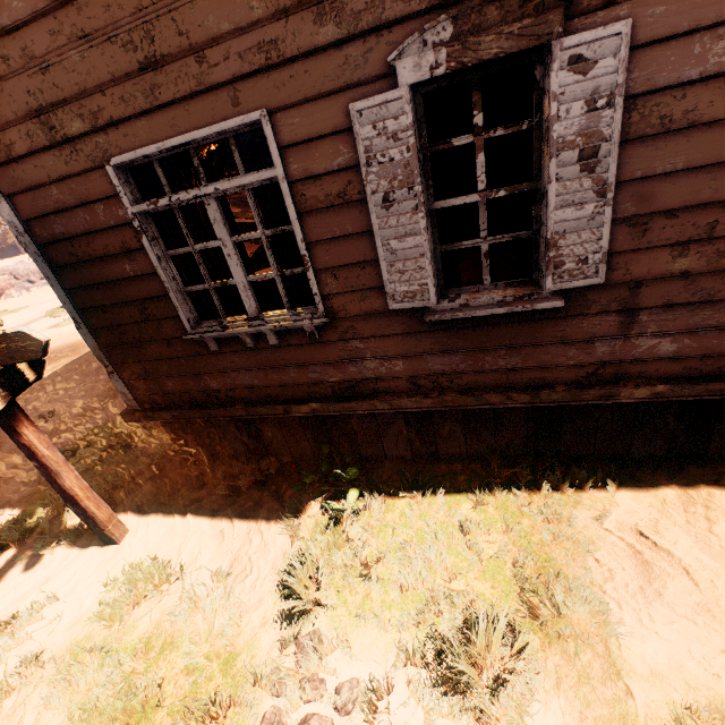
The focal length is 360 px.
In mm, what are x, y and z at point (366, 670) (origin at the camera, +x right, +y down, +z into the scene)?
(26, 2028, 2391)

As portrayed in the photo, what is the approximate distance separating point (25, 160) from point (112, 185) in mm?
783

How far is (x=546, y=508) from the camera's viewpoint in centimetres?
301

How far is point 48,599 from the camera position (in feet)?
10.8

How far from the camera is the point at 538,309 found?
8.80ft

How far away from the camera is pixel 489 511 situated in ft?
10.4

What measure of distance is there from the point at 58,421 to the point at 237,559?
5.75 m

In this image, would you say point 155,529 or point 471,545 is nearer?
point 471,545

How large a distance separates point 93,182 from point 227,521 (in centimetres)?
328

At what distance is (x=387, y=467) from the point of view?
388 cm

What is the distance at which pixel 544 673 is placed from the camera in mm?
2182

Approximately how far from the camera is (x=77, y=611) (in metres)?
3.25

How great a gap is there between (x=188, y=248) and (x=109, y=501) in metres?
3.24

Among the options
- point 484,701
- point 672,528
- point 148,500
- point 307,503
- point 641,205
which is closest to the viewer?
point 484,701

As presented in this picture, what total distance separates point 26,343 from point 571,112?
4014 millimetres

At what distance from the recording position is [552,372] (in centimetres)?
293

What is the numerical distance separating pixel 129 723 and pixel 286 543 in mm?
1465

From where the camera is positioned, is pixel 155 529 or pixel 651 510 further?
pixel 155 529

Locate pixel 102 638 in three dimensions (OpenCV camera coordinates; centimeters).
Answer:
(-212, 225, 296)

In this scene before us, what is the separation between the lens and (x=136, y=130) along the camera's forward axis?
2.63 m

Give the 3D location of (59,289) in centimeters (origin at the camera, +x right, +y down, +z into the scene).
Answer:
(-295, -71, 353)

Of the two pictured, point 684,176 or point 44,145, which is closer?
point 684,176

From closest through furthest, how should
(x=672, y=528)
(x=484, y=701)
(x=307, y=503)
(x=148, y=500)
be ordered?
1. (x=484, y=701)
2. (x=672, y=528)
3. (x=307, y=503)
4. (x=148, y=500)
